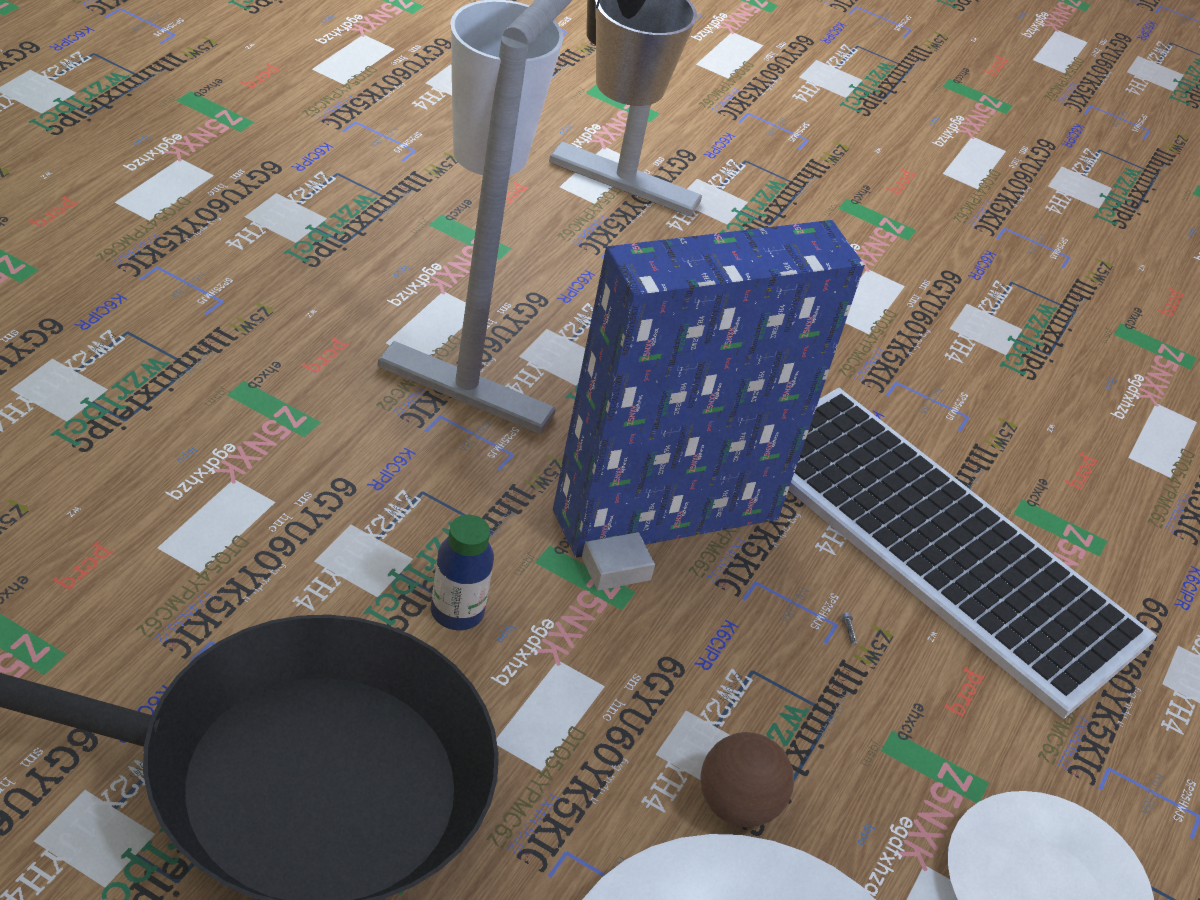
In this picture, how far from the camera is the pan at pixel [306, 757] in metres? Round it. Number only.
1.2
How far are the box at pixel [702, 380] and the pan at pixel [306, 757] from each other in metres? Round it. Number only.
0.4
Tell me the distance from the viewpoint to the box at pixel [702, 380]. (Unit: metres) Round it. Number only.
1.3
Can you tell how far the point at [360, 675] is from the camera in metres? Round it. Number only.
1.3
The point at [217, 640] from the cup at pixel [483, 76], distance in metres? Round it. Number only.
0.5
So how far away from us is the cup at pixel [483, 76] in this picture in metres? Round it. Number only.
1.3
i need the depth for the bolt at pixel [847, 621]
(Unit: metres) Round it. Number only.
1.4
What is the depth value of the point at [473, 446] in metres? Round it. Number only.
1.5
